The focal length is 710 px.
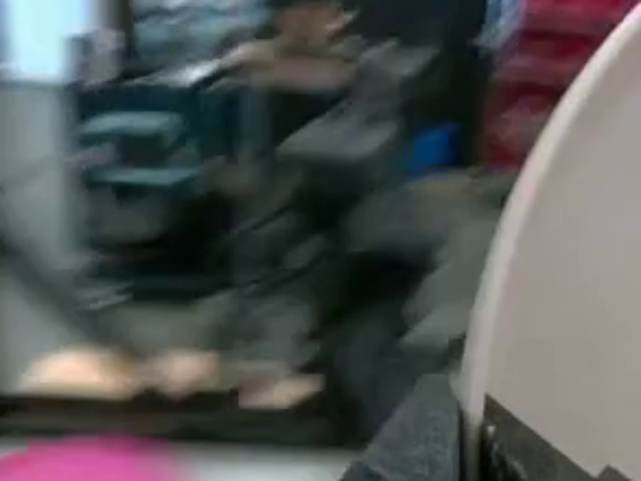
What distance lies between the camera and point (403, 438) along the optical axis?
0.266 feet

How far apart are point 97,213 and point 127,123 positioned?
438 mm

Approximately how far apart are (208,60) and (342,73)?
472 mm

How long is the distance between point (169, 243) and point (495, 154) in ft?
5.911

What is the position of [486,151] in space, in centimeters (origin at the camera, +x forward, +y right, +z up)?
(371.0, 88.2, 46.5)

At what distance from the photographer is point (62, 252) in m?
2.986

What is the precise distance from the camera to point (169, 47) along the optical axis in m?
2.581

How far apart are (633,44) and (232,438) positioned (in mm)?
619

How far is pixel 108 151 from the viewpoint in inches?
99.90

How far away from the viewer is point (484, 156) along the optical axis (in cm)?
371.5

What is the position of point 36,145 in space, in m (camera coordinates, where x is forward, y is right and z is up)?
(3.854, -1.469, 0.489)

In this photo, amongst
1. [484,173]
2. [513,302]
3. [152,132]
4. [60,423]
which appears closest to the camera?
[513,302]

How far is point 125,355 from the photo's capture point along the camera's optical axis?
26.32 inches

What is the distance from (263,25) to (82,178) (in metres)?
0.993

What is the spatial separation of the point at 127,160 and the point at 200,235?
1.552 feet

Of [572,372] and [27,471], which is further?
[27,471]

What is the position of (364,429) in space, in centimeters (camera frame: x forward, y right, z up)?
(68.0, 4.3, -18.5)

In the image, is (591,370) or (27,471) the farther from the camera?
(27,471)

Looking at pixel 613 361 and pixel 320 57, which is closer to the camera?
pixel 613 361

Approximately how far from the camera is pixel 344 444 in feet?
2.246

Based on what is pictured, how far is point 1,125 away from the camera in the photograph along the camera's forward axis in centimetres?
386.0

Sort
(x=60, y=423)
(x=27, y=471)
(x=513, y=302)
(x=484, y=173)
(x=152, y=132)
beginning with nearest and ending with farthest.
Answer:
(x=513, y=302), (x=27, y=471), (x=60, y=423), (x=152, y=132), (x=484, y=173)

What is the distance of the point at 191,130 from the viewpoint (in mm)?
2584
